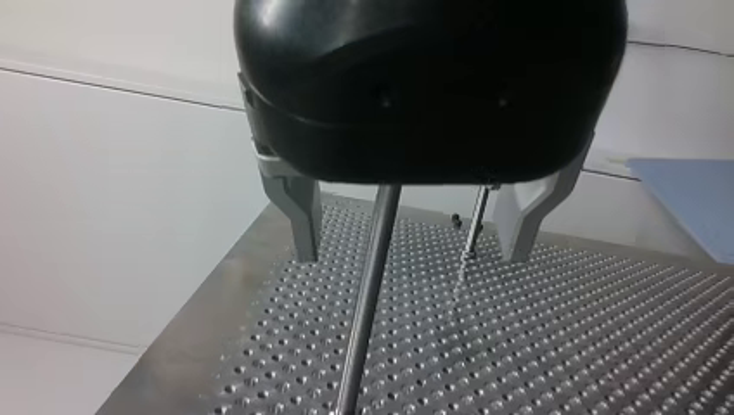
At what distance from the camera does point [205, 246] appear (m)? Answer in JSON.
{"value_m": 1.29}
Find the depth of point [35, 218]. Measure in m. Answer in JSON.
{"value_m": 1.28}
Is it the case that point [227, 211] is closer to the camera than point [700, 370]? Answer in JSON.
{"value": false}
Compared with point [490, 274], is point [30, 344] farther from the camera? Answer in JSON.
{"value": true}
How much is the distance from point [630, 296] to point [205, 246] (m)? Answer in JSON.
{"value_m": 0.99}
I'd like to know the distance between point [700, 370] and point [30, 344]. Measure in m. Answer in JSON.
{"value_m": 1.48}
